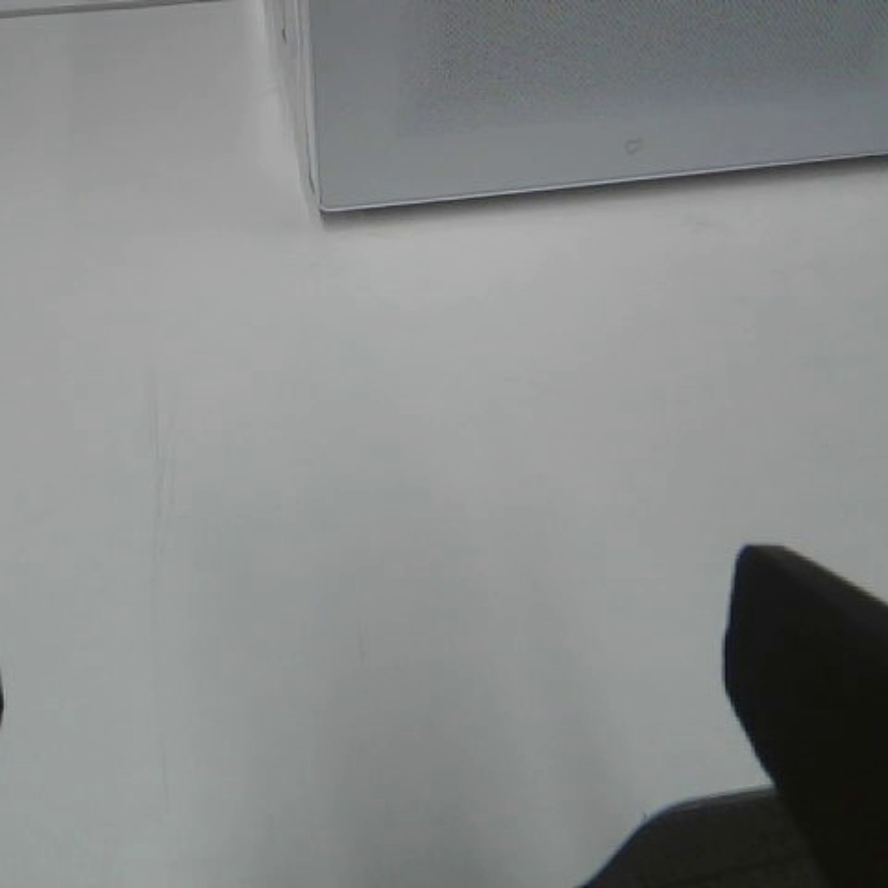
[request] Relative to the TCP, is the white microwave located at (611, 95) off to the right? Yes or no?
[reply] yes
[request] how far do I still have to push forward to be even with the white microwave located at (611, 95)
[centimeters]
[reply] 40.8
